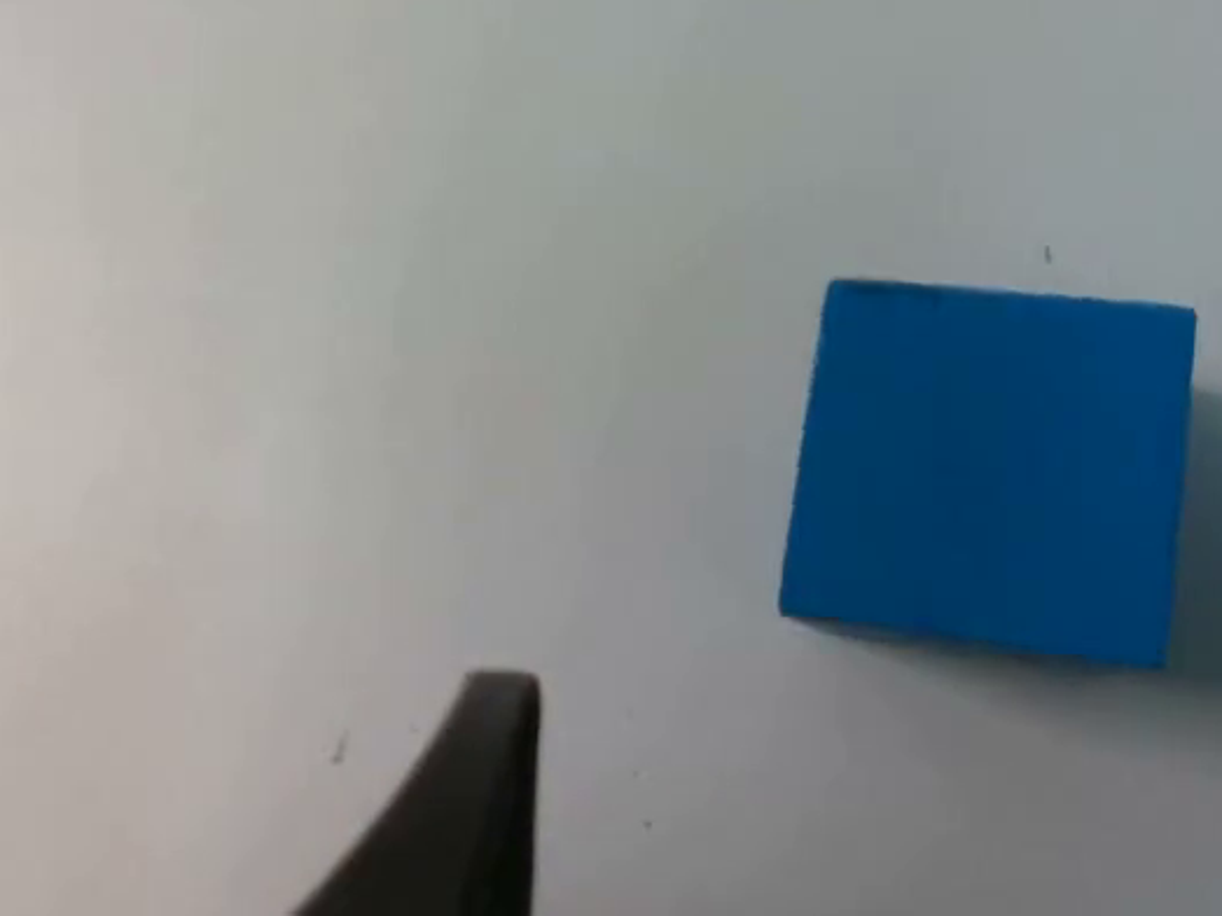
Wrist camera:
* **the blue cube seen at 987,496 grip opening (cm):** 4.8
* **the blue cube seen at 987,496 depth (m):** 0.188
